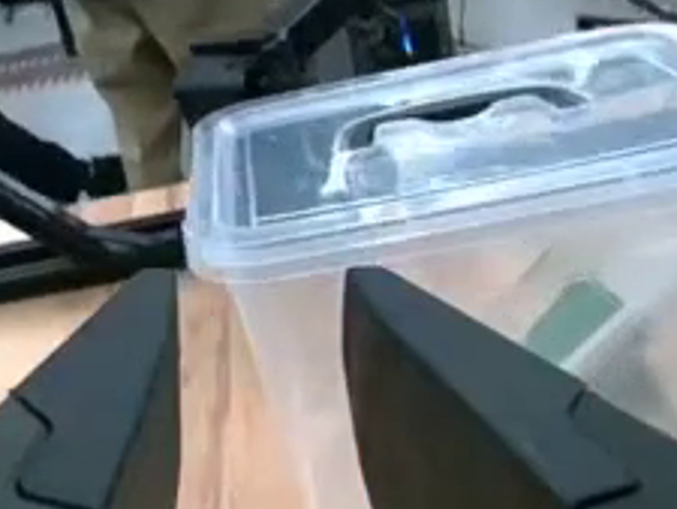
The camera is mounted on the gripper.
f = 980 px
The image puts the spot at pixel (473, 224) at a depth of 368 millimetres.
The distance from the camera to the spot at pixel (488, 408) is 77 millimetres.
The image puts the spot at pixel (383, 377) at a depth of 94 millimetres.
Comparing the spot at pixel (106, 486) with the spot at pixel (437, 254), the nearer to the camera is the spot at pixel (106, 486).
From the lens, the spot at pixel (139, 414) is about 73 millimetres away.
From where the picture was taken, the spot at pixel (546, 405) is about 78 millimetres away.
